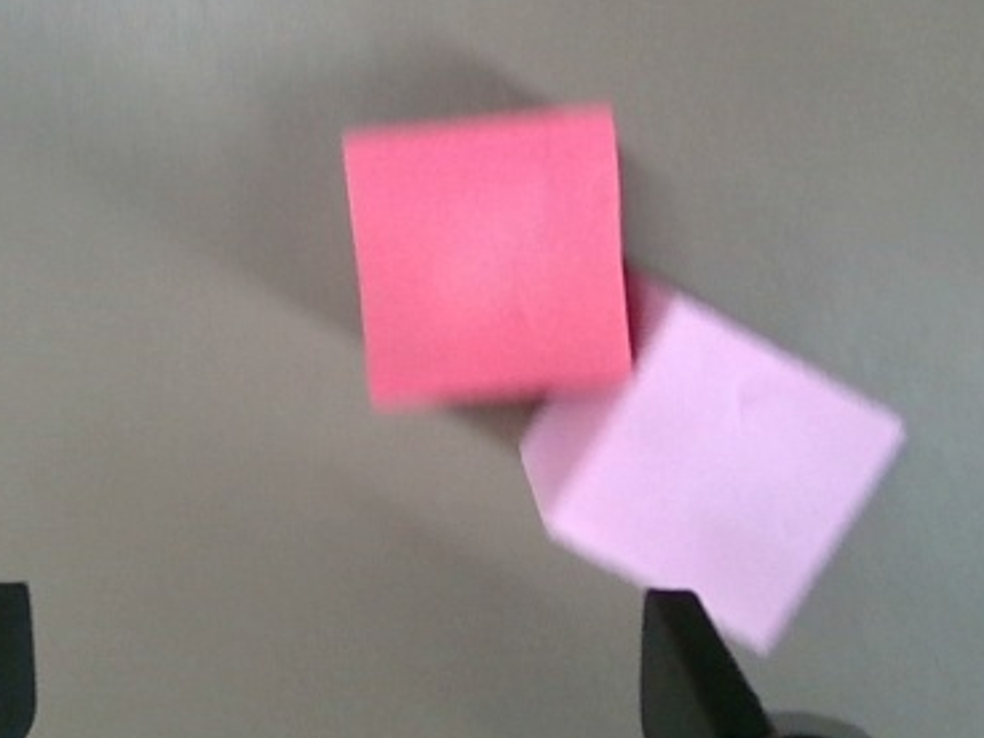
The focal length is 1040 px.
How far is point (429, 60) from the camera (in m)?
0.286
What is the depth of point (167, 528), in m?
0.302
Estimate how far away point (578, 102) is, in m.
0.287
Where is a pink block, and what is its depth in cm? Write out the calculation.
Position in the image: (485, 217)
Endpoints: (476, 119), (506, 396)
Size in pixels = √((506 - 476)² + (396 - 119)²) = 279 px
Real size ≈ 6.3 cm
Distance from the camera = focal length × real size / size in pixels = 1040 × 6.3 / 279 = 23.5 cm
